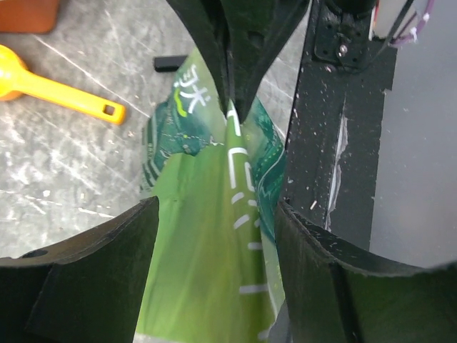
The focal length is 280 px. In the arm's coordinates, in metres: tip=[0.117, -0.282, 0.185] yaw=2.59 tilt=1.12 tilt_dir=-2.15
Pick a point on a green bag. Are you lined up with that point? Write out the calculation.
Green bag: at (213, 169)
Going straight down, the gripper lands at: (216, 206)
Offset right in the picture ≈ -0.002 m
Offset up in the picture ≈ 0.028 m
Picture right, in the arm's axes = (cos(yaw), sin(yaw)) = (cos(2.59), sin(2.59)) = (-0.852, 0.524)
Picture up, in the arm's axes = (-sin(yaw), cos(yaw)) = (-0.524, -0.852)
Move = offset right × picture right + offset up × picture up = -0.002 × (-0.852, 0.524) + 0.028 × (-0.524, -0.852) = (-0.013, -0.025) m
New position = tip + move = (0.117, -0.282) + (-0.013, -0.025) = (0.104, -0.307) m
Length of the move = √((-0.013)² + (-0.025)²) = 0.028 m
Lined up (within 0.02 m)? 0.028 ≥ 0.02, so no
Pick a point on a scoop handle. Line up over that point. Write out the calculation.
Scoop handle: at (43, 88)
Going straight down, the gripper lands at: (216, 206)
Offset right in the picture ≈ -0.187 m
Offset up in the picture ≈ 0.141 m
Picture right, in the arm's axes = (cos(yaw), sin(yaw)) = (cos(2.59), sin(2.59)) = (-0.852, 0.524)
Picture up, in the arm's axes = (-sin(yaw), cos(yaw)) = (-0.524, -0.852)
Move = offset right × picture right + offset up × picture up = -0.187 × (-0.852, 0.524) + 0.141 × (-0.524, -0.852) = (0.085, -0.218) m
New position = tip + move = (0.117, -0.282) + (0.085, -0.218) = (0.202, -0.500) m
Length of the move = √(0.085² + (-0.218)²) = 0.234 m
Lined up already (within 0.02 m)? 0.234 ≥ 0.02, so no
